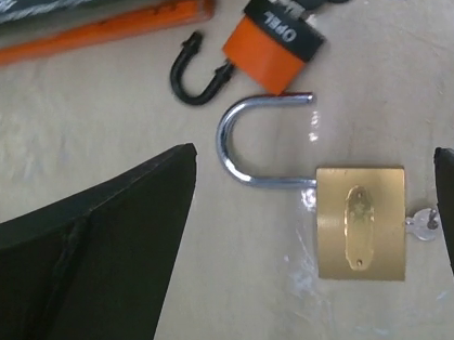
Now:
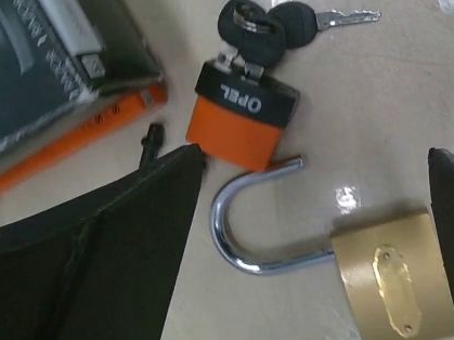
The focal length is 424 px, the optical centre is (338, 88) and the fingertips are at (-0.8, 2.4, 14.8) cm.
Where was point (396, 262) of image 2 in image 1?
[365, 202]
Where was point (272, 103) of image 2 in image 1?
[305, 37]
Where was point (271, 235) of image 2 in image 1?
[266, 153]
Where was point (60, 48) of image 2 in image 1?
out of view
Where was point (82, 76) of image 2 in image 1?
out of view
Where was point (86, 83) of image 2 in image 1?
out of view
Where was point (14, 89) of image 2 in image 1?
out of view
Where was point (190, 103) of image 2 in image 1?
[232, 22]
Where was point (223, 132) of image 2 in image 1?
[256, 52]
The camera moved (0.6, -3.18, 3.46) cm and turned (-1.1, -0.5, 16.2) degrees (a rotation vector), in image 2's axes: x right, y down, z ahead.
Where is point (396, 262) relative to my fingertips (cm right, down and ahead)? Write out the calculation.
In image 1: (365, 202)
Lens distortion: small
Corrected for the turn = (365, 202) rotated by (1.1, 0.5, -16.2) degrees = (398, 181)
Disparity in y = 181 − 262 = -81 px
Pixels from centre = 181 − 88 = 93 px
Depth = (focal length × move down − pixels from centre × move ahead) ÷ disparity = (424 × (-3.18) − 93 × 3.46) ÷ (-81) = (-1348.32 − 321.78) ÷ (-81) = -1670.1 ÷ (-81) = 20.6 cm
Right of the camera = (x − centre x) × depth ÷ focal length = (396 − 338) × 20.6 ÷ 424 = 2.8 cm
Down from the camera = (y − centre y) × depth ÷ focal length = (262 − 88) × 20.6 ÷ 424 = 8.5 cm
From the fingertips = (right, down, depth) − fingertips = (2.8, 8.5, 20.6) − (-0.8, 2.4, 14.8) = (3.6, 6.1, 5.8) cm
Between the fingers? no
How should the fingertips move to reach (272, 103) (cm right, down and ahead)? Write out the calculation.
In image 1: (305, 37)
Lens distortion: small
Corrected for the turn = (305, 37) rotated by (1.1, 0.5, -16.2) degrees = (295, 40)
Disparity in y = 40 − 103 = -63 px
Pixels from centre = 40 − 88 = -48 px
Depth = (focal length × move down − pixels from centre × move ahead) ÷ disparity = (424 × (-3.18) − (-48) × 3.46) ÷ (-63) = (-1348.32 − (-166.08)) ÷ (-63) = -1182.24 ÷ (-63) = 18.8 cm
Right of the camera = (x − centre x) × depth ÷ focal length = (272 − 338) × 18.8 ÷ 424 = -2.9 cm
Down from the camera = (y − centre y) × depth ÷ focal length = (103 − 88) × 18.8 ÷ 424 = 0.7 cm
From the fingertips = (right, down, depth) − fingertips = (-2.9, 0.7, 18.8) − (-0.8, 2.4, 14.8) = (-2.1, -1.7, 4.0) cm
Between the fingers? no
